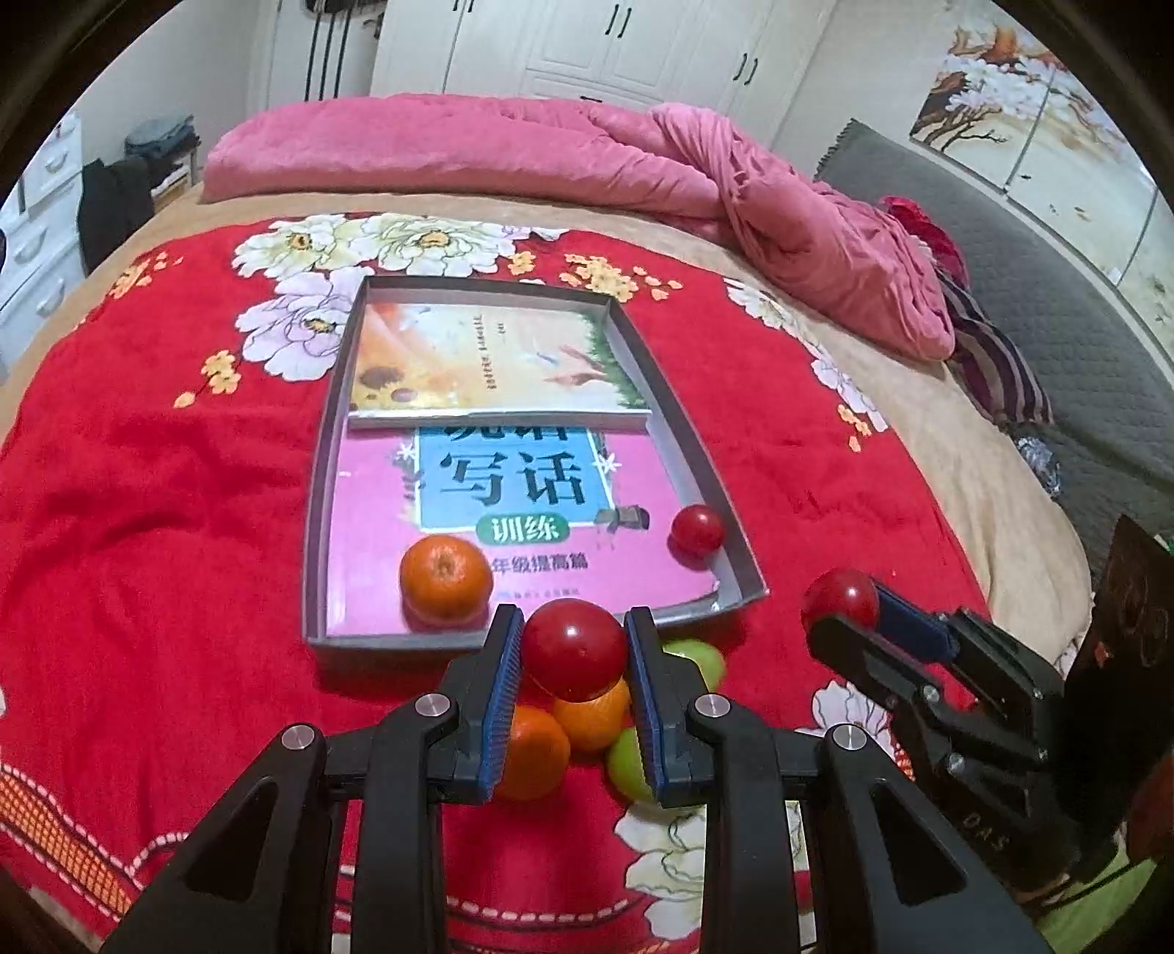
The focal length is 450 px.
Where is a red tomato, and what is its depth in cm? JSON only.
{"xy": [572, 643], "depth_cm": 10.3}
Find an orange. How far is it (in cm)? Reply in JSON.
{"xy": [540, 750], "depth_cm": 15.9}
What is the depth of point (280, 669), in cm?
16.2
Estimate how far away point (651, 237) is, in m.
0.62
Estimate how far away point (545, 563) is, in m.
0.23
